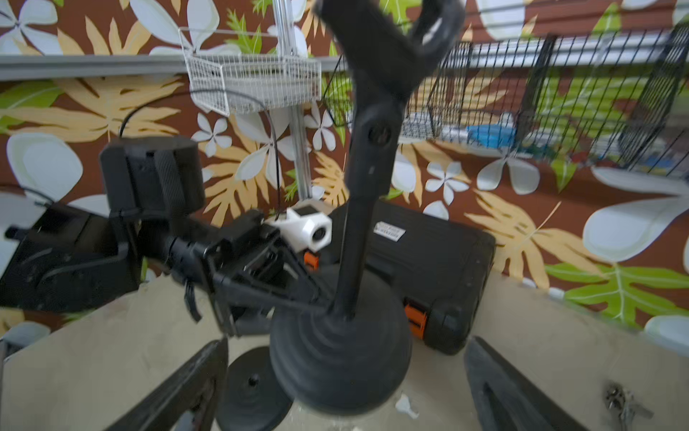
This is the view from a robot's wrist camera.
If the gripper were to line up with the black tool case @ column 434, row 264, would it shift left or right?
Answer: right
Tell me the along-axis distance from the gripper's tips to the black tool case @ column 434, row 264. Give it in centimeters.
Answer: 29.7 cm
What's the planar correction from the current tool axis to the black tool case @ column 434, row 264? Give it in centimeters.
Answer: right 16.4 cm; down 18.4 cm
